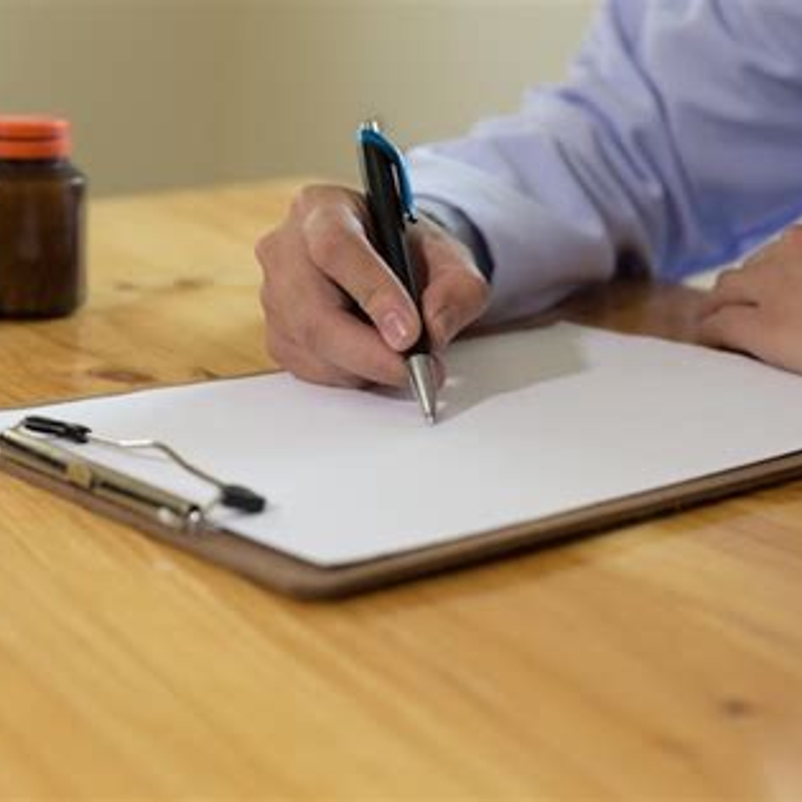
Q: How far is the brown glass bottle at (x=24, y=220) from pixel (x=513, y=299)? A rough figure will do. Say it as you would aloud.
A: two hundred thirty-one millimetres
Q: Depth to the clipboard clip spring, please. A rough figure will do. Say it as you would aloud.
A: nine hundred fifty-nine millimetres
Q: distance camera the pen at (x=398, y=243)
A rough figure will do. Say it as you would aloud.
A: one thousand one hundred forty-three millimetres
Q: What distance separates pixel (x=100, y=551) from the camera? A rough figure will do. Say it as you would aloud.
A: nine hundred twenty-four millimetres
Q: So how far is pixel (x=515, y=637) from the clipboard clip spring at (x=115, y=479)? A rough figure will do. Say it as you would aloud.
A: one hundred seventy-one millimetres
